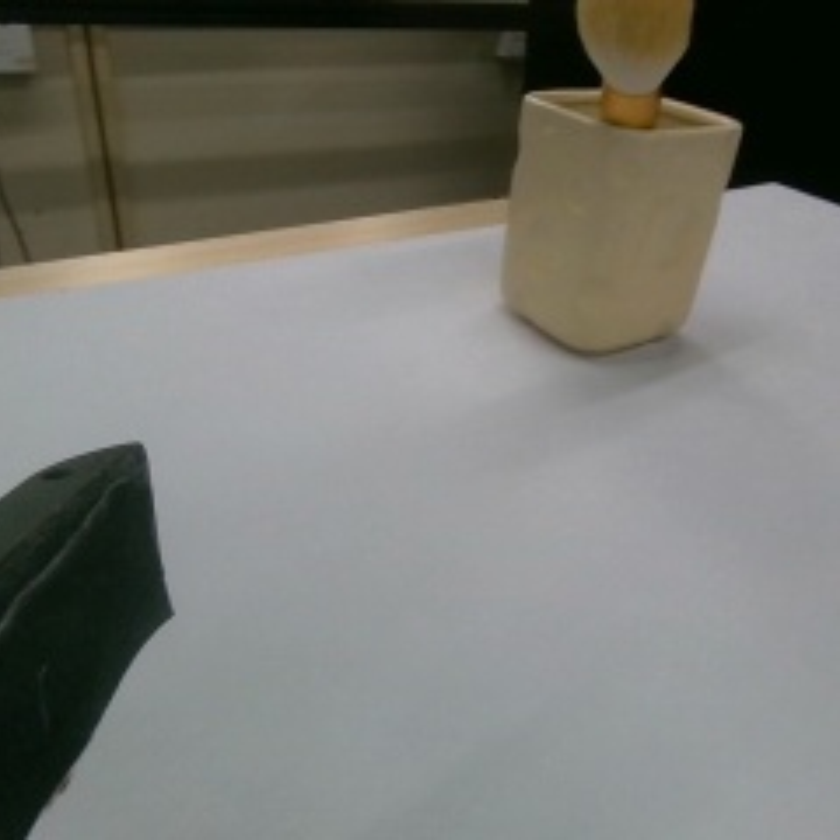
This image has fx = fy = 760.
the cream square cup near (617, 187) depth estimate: 32.1cm.
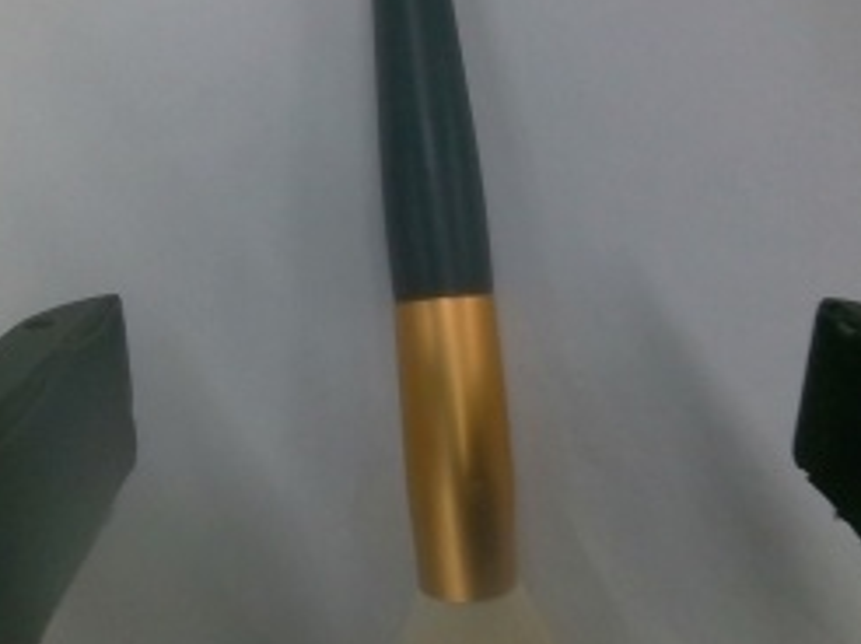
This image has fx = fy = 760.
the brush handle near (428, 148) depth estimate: 12.2cm.
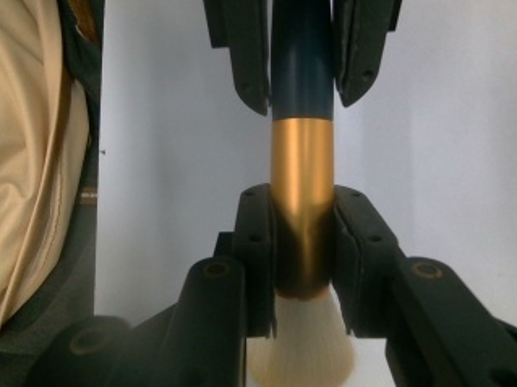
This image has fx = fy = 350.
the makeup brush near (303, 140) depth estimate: 7.8cm.
